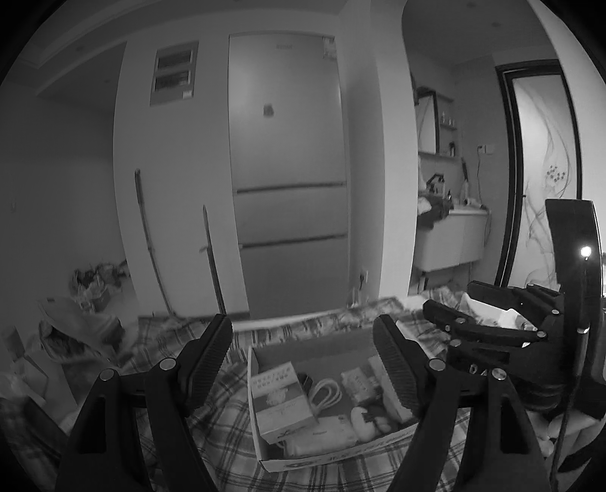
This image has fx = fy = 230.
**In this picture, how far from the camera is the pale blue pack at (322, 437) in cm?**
About 17.8 cm

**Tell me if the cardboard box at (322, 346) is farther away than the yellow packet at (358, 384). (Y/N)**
Y

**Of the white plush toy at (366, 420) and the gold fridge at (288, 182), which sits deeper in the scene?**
The gold fridge

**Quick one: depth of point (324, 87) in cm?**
About 87.5 cm

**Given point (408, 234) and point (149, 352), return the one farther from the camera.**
Point (408, 234)

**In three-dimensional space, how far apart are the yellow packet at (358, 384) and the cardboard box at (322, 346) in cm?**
About 8.8 cm

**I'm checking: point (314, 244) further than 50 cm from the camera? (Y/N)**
Y

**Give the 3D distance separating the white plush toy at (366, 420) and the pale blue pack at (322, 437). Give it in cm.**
About 5.1 cm

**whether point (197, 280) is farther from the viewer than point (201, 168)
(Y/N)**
Y

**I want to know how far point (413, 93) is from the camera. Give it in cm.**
About 108.6 cm

